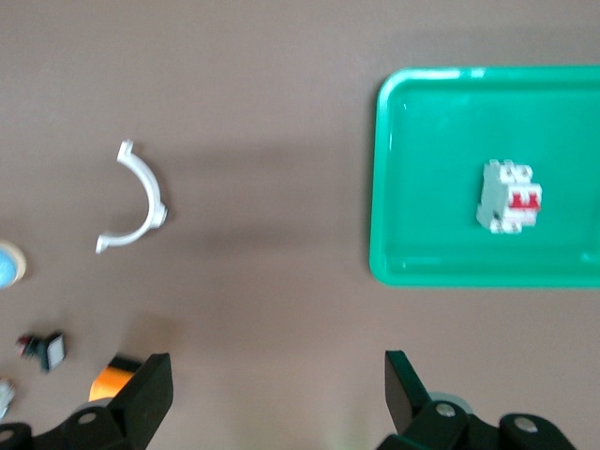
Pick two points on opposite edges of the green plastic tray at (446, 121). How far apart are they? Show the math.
Real size ≈ 26.5 cm
Edges: (485, 67), (485, 285)
Size in the image = 285 - 67 = 218 px
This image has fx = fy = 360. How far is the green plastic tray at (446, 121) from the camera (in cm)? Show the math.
Distance = focal length · real size / size in the image = 360 · 26.5 / 218 = 43.8 cm
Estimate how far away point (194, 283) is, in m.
0.51
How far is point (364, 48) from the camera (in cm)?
41.1
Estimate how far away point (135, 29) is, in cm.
41.4
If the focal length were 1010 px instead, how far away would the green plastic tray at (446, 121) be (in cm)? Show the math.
Distance = focal length · real size / size in the image = 1010 · 26.5 / 218 = 122.8 cm
